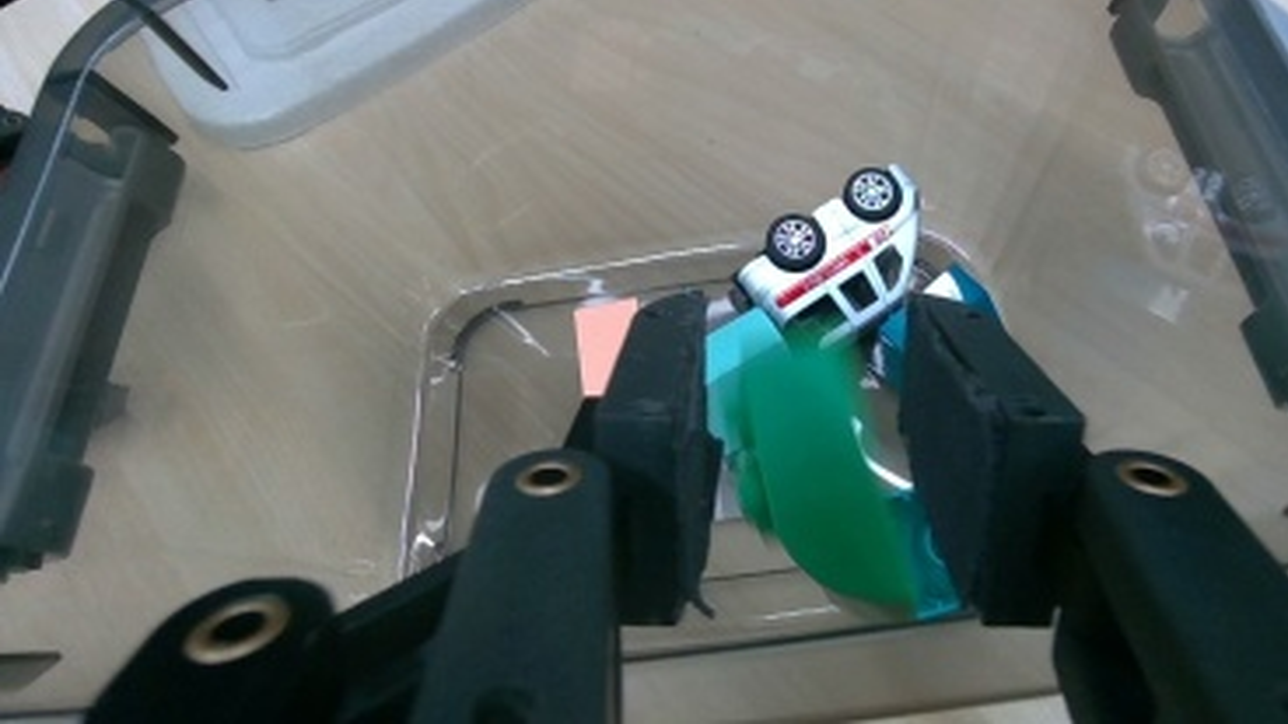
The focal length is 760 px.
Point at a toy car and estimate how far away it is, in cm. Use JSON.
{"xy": [827, 278], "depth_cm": 21.8}
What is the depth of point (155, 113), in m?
0.17
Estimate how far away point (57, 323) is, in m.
0.14
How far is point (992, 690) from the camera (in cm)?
20.6
